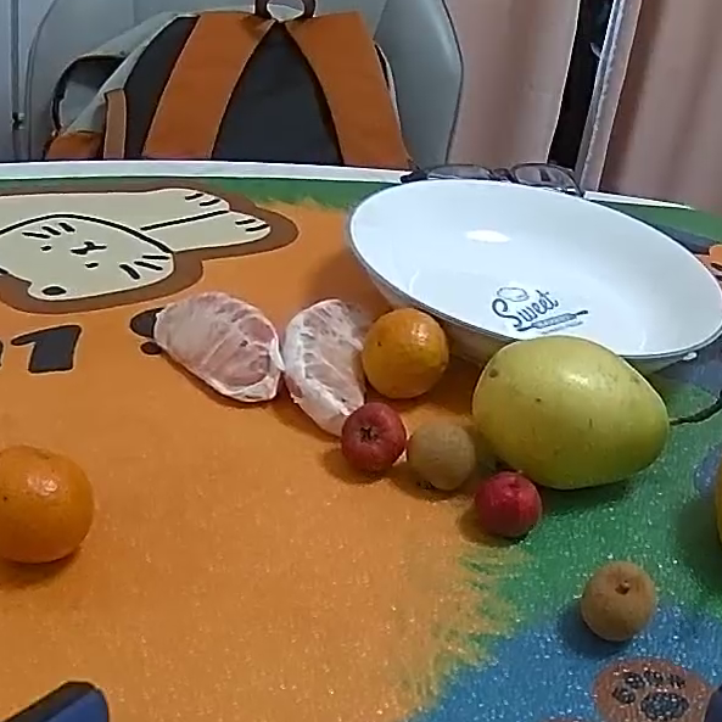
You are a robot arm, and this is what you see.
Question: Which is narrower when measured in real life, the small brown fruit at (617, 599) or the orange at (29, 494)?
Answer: the small brown fruit

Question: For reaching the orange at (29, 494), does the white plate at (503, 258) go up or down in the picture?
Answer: down

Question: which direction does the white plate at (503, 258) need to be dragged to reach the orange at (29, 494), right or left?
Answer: left

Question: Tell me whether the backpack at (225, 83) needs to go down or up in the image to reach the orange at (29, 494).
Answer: down

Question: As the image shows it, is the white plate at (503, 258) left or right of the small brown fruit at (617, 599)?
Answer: left

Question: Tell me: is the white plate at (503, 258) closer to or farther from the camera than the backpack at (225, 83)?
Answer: closer

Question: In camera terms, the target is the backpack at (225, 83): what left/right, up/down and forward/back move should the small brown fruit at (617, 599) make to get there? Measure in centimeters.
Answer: left: 25.0 centimetres, up: 42.5 centimetres, forward: 51.5 centimetres

